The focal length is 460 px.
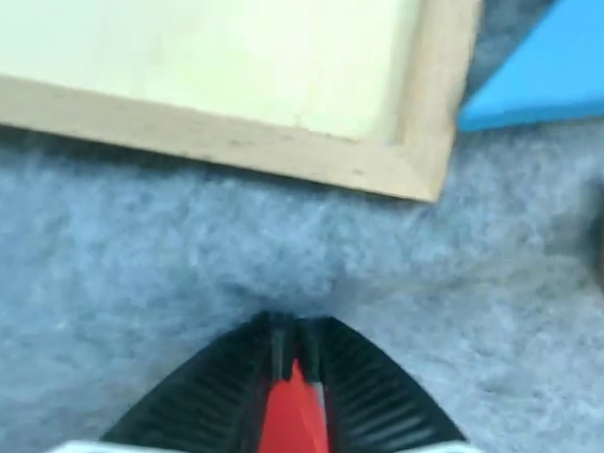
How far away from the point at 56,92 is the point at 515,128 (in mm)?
103

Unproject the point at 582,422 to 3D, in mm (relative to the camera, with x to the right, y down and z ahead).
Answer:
(74, 52, 119)

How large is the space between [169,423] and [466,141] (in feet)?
0.277

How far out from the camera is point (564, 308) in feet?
0.366

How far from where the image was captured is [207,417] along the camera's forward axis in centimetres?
8.4

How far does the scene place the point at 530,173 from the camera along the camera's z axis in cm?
10.4

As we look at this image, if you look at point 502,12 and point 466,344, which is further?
point 466,344

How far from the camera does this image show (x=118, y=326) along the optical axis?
4.88 inches

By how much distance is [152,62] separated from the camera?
0.104 m

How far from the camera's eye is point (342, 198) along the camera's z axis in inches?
4.32

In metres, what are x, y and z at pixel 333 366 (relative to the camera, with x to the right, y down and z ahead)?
(0.007, 0.030, 0.100)

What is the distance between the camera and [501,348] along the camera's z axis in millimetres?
116

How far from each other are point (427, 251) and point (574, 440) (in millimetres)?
67

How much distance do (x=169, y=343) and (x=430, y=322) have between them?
0.069 meters

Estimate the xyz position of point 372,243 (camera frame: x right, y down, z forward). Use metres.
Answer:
(0.017, 0.004, 0.112)

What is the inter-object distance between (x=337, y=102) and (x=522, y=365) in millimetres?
81

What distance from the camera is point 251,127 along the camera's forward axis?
0.103 meters

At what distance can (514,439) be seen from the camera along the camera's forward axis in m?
0.122

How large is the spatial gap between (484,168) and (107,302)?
101 mm
